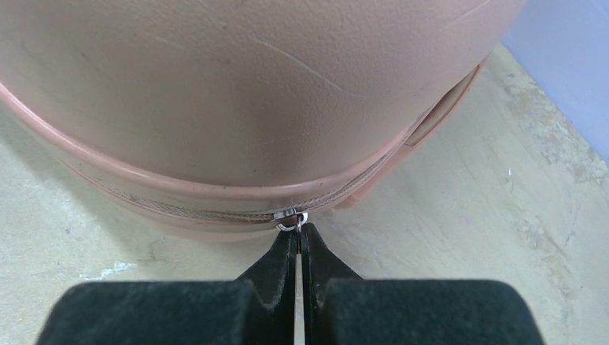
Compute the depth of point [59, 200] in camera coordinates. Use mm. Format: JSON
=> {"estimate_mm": 207}
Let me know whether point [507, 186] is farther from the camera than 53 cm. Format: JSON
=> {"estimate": false}
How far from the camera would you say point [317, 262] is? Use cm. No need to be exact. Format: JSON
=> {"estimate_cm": 9}
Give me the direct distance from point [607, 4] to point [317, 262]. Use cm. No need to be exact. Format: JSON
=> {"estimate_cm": 42}
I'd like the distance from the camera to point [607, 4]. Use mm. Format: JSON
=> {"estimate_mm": 330}
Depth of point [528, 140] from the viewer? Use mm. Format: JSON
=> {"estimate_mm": 385}
